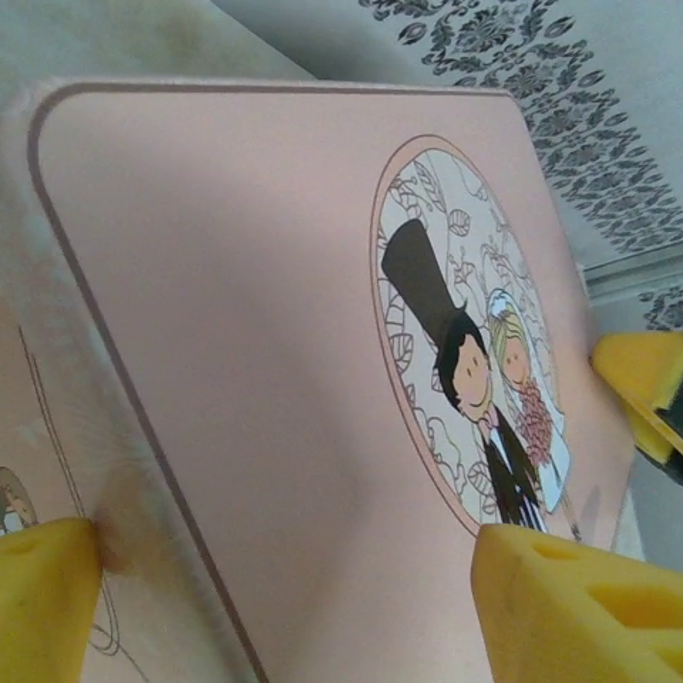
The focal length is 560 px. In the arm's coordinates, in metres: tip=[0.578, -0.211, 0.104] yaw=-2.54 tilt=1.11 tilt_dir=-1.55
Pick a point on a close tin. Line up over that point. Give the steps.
Close tin: at (262, 356)
Going straight down, the gripper lands at: (287, 550)
Gap right in the image ≈ -0.013 m
Gap up in the image ≈ 0.030 m
Image right, in the arm's axes = (cos(yaw), sin(yaw)) = (cos(-2.54), sin(-2.54)) = (-0.824, -0.566)
Image up, in the arm's axes = (-sin(yaw), cos(yaw)) = (0.566, -0.824)
Move = gap right * image right + gap up * image up = -0.013 * (-0.824, -0.566) + 0.030 * (0.566, -0.824) = (0.028, -0.017) m
Goal = tip + move = (0.578, -0.211) + (0.028, -0.017) = (0.606, -0.228) m
Distance to move = sqrt(0.028^2 + (-0.017)^2) = 0.033 m
Lined up to begin with (within 0.02 m)? 0.033 >= 0.02, so no
